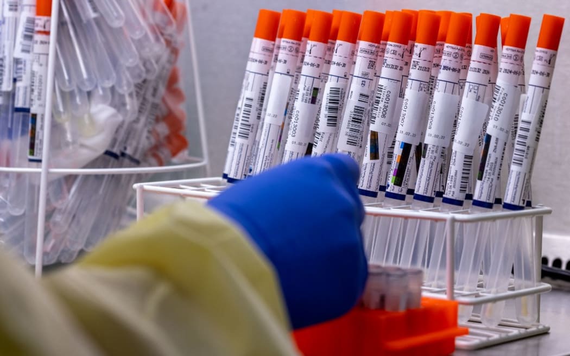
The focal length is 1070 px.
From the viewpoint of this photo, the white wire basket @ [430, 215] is 0.639 metres away.
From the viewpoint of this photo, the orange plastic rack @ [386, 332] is 0.592 metres away.
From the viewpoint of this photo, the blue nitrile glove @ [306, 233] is 0.512 metres away.
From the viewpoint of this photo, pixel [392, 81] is 0.699 metres away.
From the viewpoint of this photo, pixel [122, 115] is 0.852 metres away.
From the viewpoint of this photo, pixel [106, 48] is 0.836 metres away.
